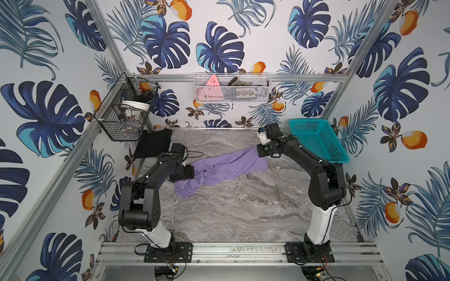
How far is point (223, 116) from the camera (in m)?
1.199
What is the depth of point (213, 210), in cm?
88.2
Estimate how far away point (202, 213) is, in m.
0.878
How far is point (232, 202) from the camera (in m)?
0.911
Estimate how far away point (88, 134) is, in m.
0.666
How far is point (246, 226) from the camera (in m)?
0.838
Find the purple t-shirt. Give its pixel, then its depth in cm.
(208, 171), 102.0 cm
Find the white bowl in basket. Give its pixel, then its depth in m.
(137, 105), 0.814 m
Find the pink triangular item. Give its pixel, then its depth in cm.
(212, 91), 88.3 cm
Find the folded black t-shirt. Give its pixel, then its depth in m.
(158, 140), 1.138 m
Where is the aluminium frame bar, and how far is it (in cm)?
(241, 76), 94.2 cm
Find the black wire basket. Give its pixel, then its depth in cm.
(122, 117), 94.8 cm
